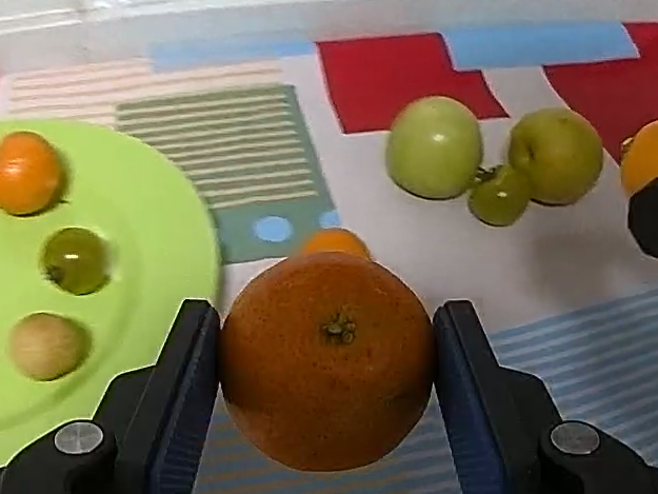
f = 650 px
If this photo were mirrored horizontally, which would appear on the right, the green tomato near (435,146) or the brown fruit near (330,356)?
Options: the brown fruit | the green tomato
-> the brown fruit
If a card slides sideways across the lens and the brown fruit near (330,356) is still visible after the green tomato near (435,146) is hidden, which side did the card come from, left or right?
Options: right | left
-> right
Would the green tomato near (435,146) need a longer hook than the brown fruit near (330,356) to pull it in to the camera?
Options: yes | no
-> yes
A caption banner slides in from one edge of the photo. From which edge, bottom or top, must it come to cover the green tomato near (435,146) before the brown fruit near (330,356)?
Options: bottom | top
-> top
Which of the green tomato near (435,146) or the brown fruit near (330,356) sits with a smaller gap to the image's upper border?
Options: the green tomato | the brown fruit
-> the green tomato
